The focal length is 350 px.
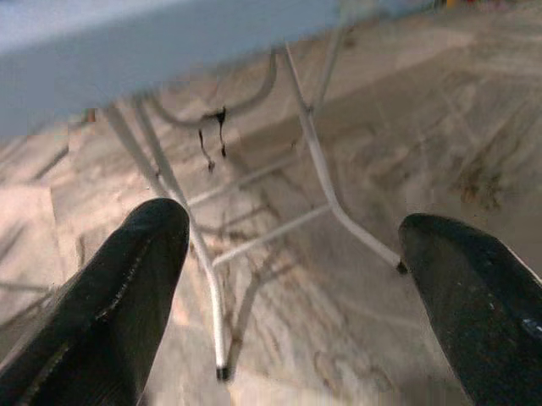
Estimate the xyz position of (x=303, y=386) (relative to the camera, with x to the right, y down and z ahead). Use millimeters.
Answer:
(58, 394, 728)

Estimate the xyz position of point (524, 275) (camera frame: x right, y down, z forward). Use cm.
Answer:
(4.6, 1.4, 6.4)

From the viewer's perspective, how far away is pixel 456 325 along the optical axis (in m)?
0.074

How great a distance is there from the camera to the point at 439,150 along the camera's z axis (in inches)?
44.31

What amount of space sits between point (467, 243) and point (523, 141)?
1.294 meters

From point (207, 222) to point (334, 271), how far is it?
1.355 feet

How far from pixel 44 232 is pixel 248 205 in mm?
702

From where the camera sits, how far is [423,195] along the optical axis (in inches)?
39.42

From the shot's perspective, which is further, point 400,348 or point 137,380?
point 400,348

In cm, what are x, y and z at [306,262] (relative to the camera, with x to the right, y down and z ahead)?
(8.0, 16.3, 92.1)

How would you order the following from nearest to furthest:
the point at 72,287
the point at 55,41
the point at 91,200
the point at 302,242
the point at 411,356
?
1. the point at 72,287
2. the point at 55,41
3. the point at 411,356
4. the point at 302,242
5. the point at 91,200

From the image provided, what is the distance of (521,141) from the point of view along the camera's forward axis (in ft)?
3.632

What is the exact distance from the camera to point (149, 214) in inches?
3.32

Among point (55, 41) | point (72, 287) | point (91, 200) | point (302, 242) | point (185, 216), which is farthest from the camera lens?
point (91, 200)

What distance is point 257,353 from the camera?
2.574 ft

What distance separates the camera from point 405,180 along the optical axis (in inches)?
41.36

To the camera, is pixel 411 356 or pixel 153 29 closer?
pixel 153 29

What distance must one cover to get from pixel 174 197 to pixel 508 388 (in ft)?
2.286

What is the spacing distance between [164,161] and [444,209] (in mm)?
751

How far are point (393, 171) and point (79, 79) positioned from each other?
1030mm

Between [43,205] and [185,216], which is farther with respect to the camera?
[43,205]

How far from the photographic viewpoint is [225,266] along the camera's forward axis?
94.3cm

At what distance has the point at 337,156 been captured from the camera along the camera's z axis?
46.00 inches
